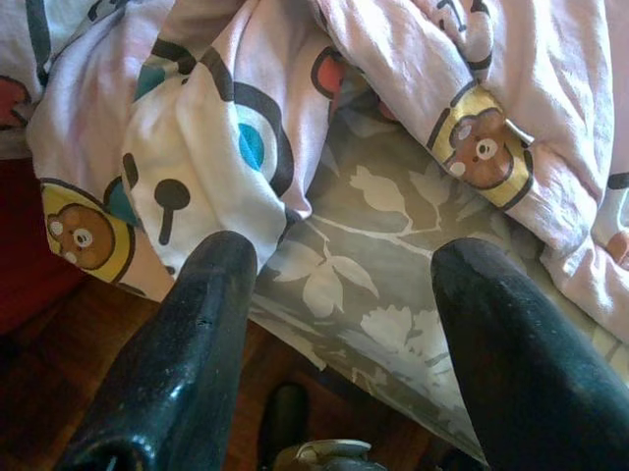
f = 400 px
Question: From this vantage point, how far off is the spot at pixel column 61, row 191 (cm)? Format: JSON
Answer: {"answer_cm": 27.0}

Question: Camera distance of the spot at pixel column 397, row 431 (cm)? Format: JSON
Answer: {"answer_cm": 64.2}

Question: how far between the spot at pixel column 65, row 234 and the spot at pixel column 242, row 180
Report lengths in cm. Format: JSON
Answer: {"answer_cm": 16.0}

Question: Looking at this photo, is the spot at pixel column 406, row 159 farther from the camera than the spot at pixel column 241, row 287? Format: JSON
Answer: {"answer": true}

